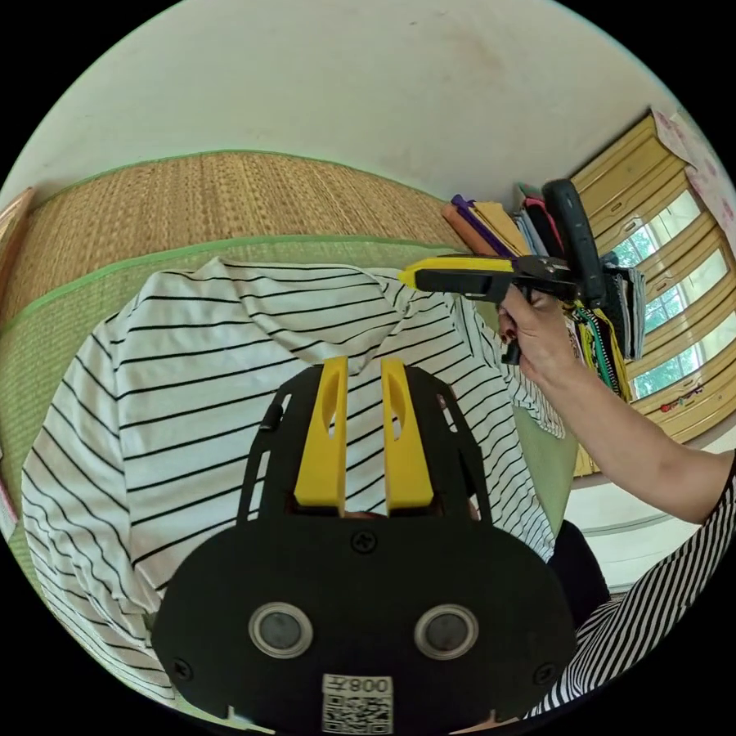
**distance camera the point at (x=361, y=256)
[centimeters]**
42.1 centimeters.

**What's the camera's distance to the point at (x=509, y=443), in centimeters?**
44.0 centimeters.

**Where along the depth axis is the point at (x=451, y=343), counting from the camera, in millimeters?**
462 millimeters.

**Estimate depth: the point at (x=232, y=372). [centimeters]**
22.9 centimeters.

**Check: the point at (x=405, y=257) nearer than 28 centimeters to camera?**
No.

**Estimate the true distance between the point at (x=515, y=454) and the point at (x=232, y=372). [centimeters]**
56.1 centimeters.

